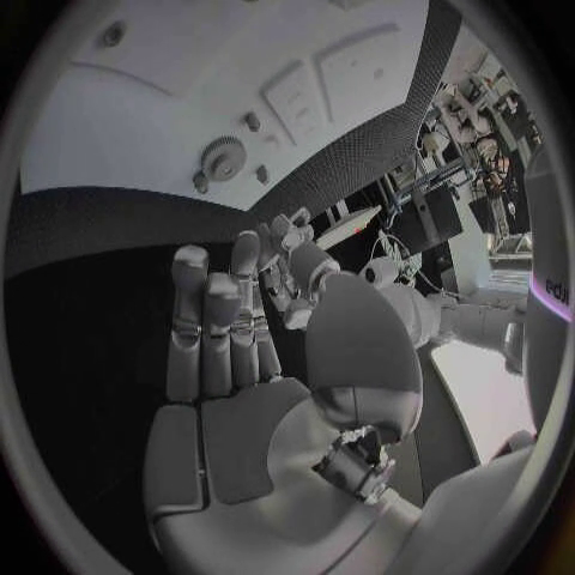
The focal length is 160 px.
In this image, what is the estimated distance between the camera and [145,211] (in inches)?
7.00

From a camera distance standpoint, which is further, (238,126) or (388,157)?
(388,157)

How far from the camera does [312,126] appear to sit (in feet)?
0.64

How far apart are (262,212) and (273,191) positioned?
3.25 inches

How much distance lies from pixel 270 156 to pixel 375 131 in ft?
0.79

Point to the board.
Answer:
(133, 114)

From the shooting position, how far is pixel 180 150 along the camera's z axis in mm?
136

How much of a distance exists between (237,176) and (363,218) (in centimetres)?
137.7

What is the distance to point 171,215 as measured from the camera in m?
0.23

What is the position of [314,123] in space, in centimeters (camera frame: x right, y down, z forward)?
(4.7, -19.5, 19.2)

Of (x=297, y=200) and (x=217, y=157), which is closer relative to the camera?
(x=217, y=157)

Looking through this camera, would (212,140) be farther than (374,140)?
No

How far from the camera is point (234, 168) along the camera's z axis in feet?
0.62

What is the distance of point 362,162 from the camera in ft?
1.22

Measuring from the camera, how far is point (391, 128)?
0.25 meters

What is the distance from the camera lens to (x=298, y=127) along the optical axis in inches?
7.42

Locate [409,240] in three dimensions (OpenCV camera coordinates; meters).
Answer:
(0.965, -0.288, 0.997)

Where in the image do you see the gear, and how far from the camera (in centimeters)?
(222, 157), 16.7 centimeters

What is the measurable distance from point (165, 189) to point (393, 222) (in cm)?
144.5
